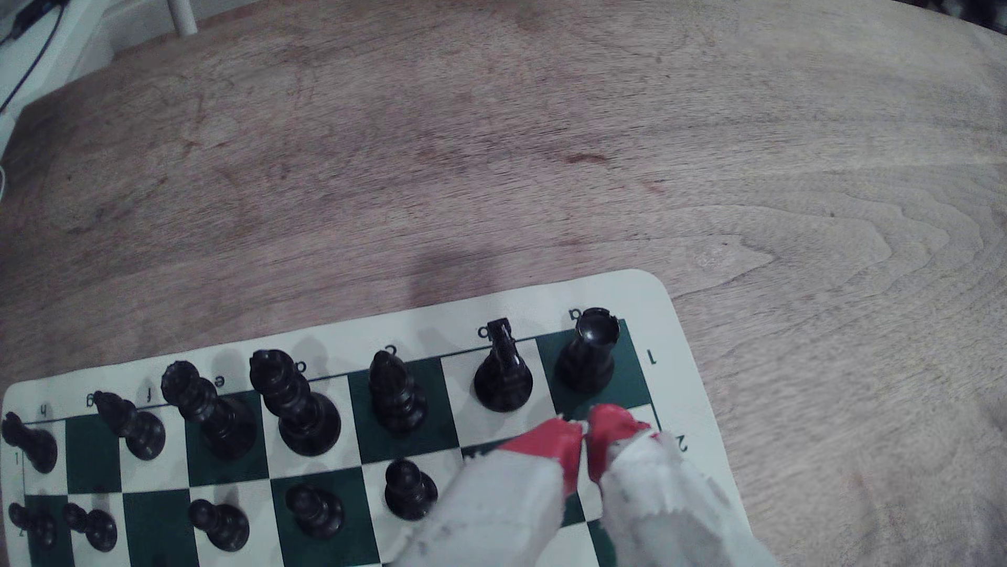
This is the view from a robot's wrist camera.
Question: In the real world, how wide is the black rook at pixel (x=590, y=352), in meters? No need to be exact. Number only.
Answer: 0.02

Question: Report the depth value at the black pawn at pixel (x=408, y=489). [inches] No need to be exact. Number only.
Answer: 8

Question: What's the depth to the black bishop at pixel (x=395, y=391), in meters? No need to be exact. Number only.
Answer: 0.21

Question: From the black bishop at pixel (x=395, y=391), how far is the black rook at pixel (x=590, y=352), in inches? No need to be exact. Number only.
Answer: 3

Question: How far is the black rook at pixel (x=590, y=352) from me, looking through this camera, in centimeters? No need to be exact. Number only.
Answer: 23

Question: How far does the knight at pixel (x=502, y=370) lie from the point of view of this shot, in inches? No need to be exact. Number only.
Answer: 9

